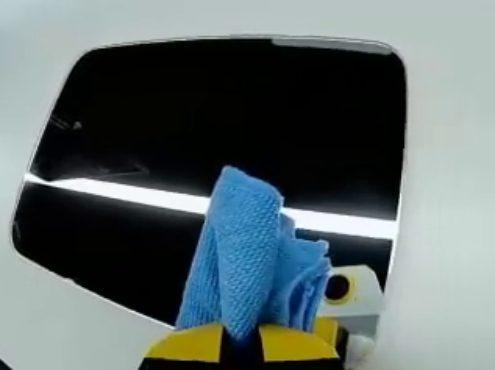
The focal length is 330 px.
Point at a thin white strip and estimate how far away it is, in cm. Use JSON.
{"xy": [167, 200], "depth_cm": 15.7}
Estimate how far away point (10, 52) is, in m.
0.300
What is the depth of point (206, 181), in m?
0.153
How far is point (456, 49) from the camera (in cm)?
13.8
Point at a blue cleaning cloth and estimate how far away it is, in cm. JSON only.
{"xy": [255, 275], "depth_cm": 9.6}
